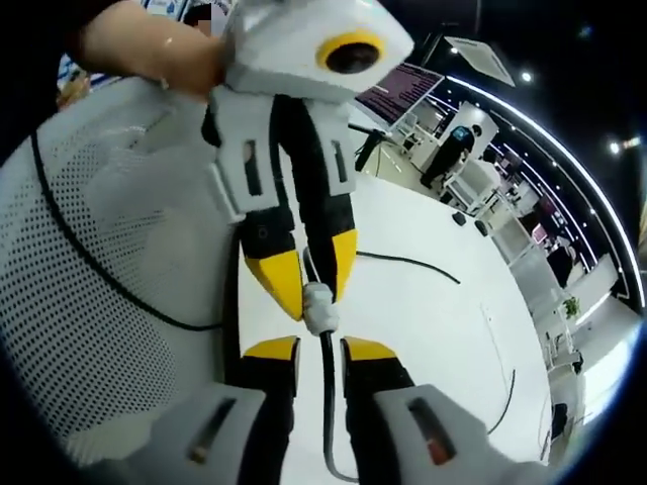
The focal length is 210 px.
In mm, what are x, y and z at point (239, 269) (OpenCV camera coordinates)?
(-110, 32, 263)

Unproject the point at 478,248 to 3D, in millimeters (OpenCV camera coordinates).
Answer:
(628, 13, 700)

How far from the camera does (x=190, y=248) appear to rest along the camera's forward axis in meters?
0.24

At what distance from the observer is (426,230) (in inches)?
21.84

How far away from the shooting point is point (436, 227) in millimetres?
603

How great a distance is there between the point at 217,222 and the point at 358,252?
0.780 feet

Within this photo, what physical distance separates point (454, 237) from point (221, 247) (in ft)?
2.25

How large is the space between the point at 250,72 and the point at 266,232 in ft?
0.23

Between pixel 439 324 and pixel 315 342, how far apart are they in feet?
0.83

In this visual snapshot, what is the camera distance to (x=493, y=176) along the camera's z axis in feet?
6.06

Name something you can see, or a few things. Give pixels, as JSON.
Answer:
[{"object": "black cable", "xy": [327, 396]}]

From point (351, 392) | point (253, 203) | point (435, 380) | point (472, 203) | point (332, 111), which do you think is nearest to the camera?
point (351, 392)

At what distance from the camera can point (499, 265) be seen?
0.73 metres

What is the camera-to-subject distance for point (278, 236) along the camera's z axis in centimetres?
9.8

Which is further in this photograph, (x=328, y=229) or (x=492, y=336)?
(x=492, y=336)

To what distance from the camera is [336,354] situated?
0.24 metres

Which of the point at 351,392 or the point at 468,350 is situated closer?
the point at 351,392

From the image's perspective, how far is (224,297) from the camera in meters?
0.23
